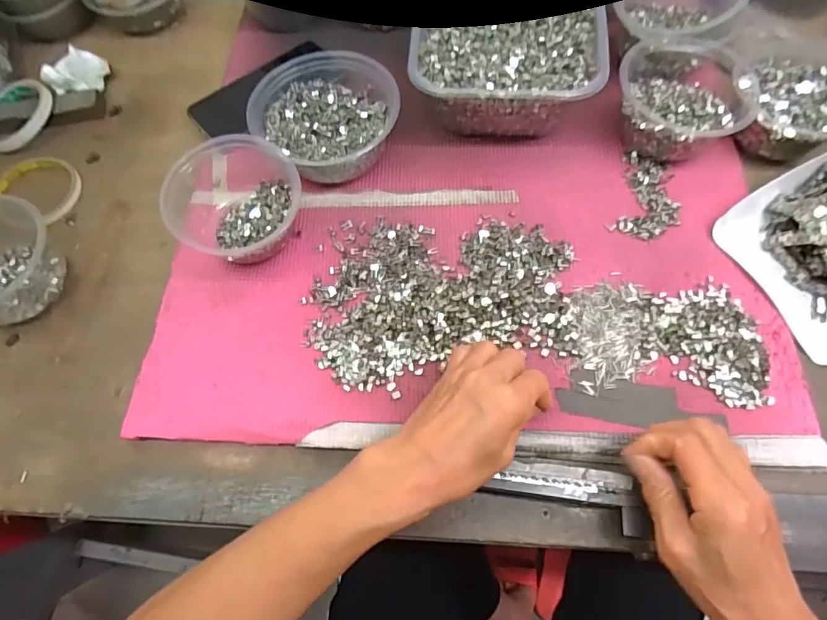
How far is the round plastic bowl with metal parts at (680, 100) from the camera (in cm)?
46.3
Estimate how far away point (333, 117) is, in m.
0.44
